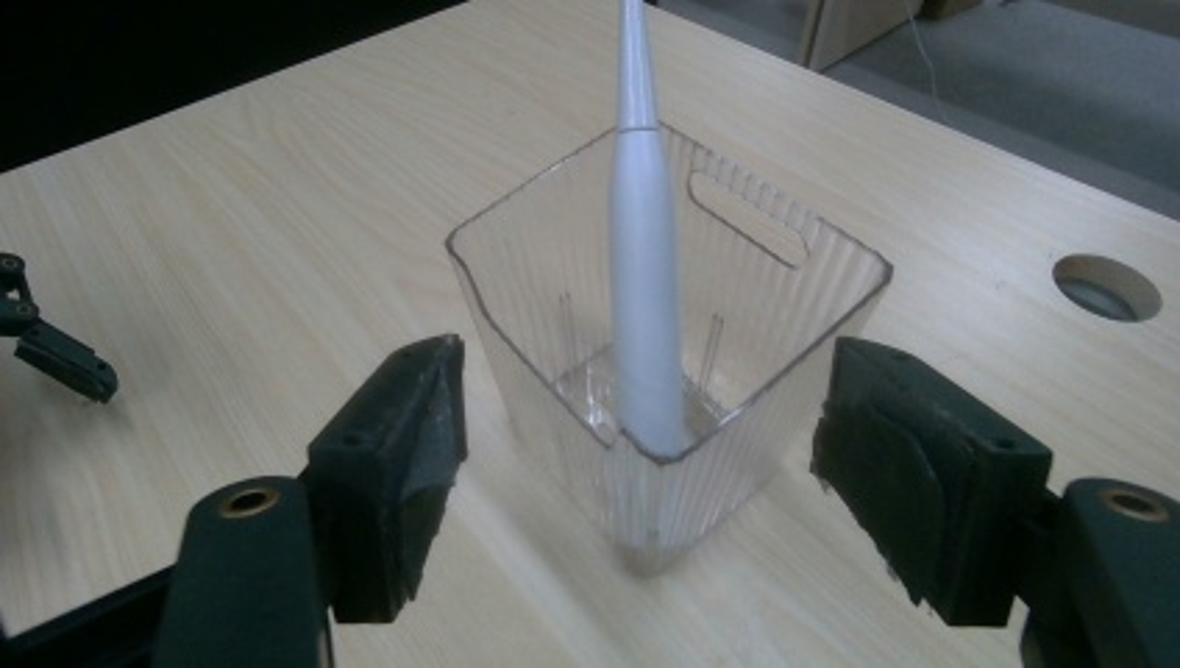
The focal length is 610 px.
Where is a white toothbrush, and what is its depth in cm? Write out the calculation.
Location: (644, 279)
Opposite edges: (610, 231), (673, 227)
Apparent size = sqrt((673 - 610)**2 + (231 - 227)**2) = 63 px
Physical size ~ 2.2 cm
Depth = focal length * physical size / apparent size = 610 * 2.2 / 63 = 21.3 cm
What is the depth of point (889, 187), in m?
0.38
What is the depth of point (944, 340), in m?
0.30
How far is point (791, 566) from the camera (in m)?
0.23
